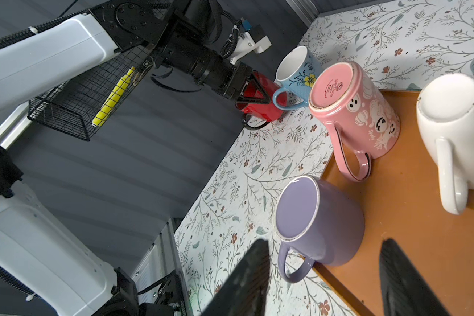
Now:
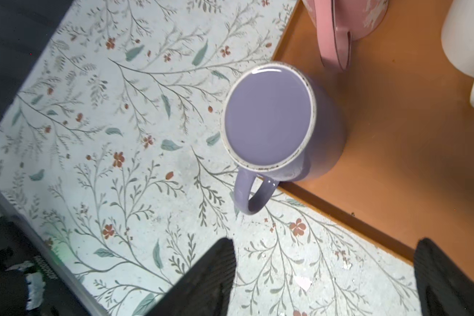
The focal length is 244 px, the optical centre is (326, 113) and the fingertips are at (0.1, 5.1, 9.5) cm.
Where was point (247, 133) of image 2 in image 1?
[285, 217]
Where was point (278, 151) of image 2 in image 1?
[297, 229]
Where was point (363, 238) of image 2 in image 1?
out of view
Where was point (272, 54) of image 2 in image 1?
[324, 169]
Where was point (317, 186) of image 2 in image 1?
[341, 272]
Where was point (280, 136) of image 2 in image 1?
[299, 220]
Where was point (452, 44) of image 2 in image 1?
[434, 160]
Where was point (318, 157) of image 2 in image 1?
[339, 244]
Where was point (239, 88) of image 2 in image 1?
[286, 190]
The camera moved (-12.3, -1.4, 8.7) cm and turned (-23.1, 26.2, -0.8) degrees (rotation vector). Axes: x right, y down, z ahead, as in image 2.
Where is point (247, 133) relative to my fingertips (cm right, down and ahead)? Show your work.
Match in image 1: (285, 217)
Lens distortion: small
Without the rotation = (285, 217) rotated by (23.1, -26.2, 0.8) degrees = (159, 119)
Parallax in x = 159 − 247 = -88 px
Pixels from centre = 159 − 326 = -167 px
Depth = (focal length × move right − pixels from centre × move ahead) / parallax = (244 × (-12.3) − (-167) × 8.7) / (-88) = (-3001.2 − (-1452.9)) / (-88) = -1548.3 / (-88) = 17.6 cm
Right of the camera = (x − centre x) × depth / focal length = (247 − 326) × 17.6 / 244 = -5.7 cm
Down from the camera = (y − centre y) × depth / focal length = (133 − 113) × 17.6 / 244 = 1.4 cm
Offset = (right, down, depth) − fingertips = (-5.7, 1.4, 17.6) − (0.1, 5.1, 9.5) = (-5.8, -3.7, 8.1) cm
Between the fingers? no
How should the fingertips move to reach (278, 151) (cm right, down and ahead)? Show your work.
Match in image 1: (297, 229)
Lens distortion: small
Without the rotation = (297, 229) rotated by (23.1, -26.2, 0.8) degrees = (176, 130)
Parallax in x = 176 − 278 = -102 px
Pixels from centre = 176 − 326 = -150 px
Depth = (focal length × move right − pixels from centre × move ahead) / parallax = (244 × (-12.3) − (-150) × 8.7) / (-102) = (-3001.2 − (-1305)) / (-102) = -1696.2 / (-102) = 16.6 cm
Right of the camera ≈ -3.3 cm
Down from the camera ≈ 2.4 cm
Offset = (right, down, depth) − fingertips = (-3.3, 2.4, 16.6) − (0.1, 5.1, 9.5) = (-3.4, -2.7, 7.1) cm
Between the fingers? no
